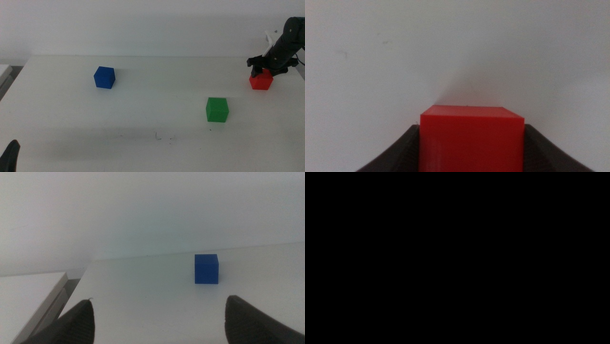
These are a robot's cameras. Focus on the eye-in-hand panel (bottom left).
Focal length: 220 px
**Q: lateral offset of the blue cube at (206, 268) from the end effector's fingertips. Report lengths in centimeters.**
Right: 11.3 centimeters.

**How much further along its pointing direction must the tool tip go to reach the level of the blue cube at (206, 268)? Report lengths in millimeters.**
Around 327 millimeters.

